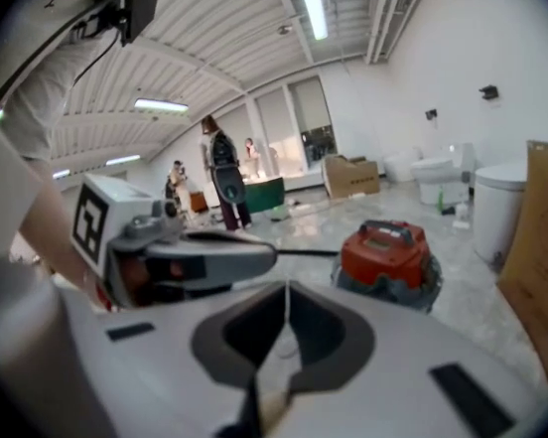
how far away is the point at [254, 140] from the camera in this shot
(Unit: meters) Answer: 3.60m
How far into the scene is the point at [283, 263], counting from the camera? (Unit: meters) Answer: 1.10m
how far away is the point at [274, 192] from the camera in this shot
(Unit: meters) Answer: 2.58m
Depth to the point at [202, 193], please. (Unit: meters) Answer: 4.31m
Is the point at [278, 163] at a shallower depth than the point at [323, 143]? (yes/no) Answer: no
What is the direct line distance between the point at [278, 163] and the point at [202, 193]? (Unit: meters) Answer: 2.47m
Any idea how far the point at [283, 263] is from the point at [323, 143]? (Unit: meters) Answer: 3.17m
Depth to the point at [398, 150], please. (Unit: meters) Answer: 2.32m
